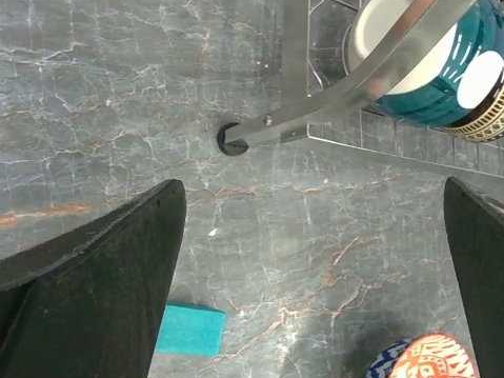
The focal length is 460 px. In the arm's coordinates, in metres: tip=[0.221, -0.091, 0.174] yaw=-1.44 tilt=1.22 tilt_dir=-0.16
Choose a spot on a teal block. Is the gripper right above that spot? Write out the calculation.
Teal block: pixel (192, 329)
Where the gripper would land: (146, 214)
Gap right in the image ≈ 0.023 m
Gap up in the image ≈ -0.066 m
Image right, in the arm's axes = (cos(yaw), sin(yaw)) = (cos(-1.44), sin(-1.44)) = (0.130, -0.991)
Image up, in the arm's axes = (-sin(yaw), cos(yaw)) = (0.991, 0.130)
Move = gap right × image right + gap up × image up = 0.023 × (0.130, -0.991) + (-0.066) × (0.991, 0.130) = (-0.062, -0.031) m
New position = tip + move = (0.221, -0.091) + (-0.062, -0.031) = (0.159, -0.122) m
Distance to move = √((-0.062)² + (-0.031)²) = 0.069 m
Lined up (within 0.02 m)? 0.069 ≥ 0.02, so no
